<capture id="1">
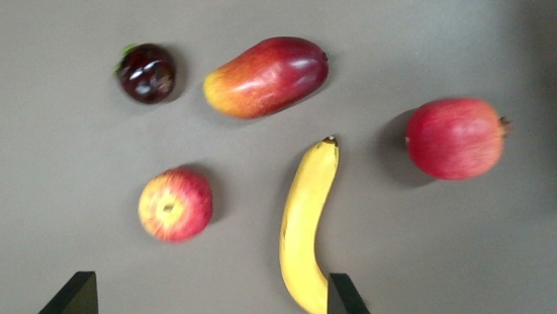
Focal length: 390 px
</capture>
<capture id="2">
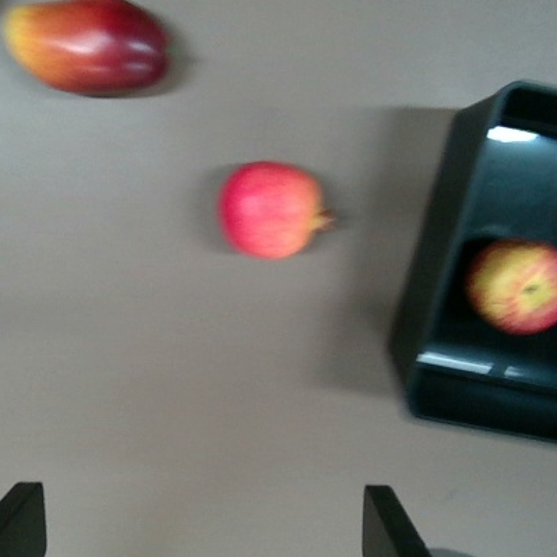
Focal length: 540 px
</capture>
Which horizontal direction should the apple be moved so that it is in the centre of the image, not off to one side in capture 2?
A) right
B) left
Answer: B) left
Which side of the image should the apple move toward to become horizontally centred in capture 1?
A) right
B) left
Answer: A) right
